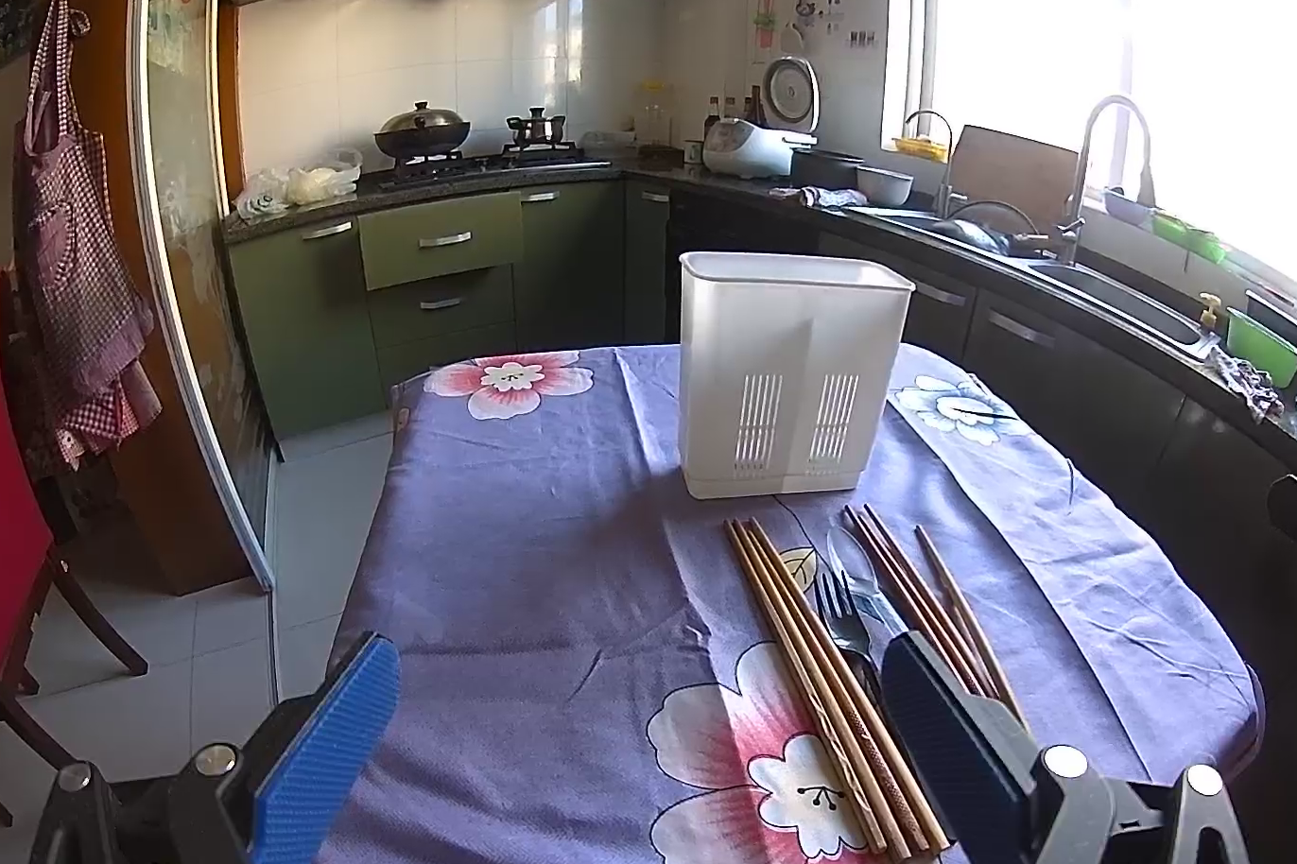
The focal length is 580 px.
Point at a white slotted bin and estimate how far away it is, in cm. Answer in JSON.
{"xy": [787, 342], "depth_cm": 33.4}
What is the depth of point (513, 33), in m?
1.739
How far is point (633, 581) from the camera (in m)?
0.336
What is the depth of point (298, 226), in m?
1.327
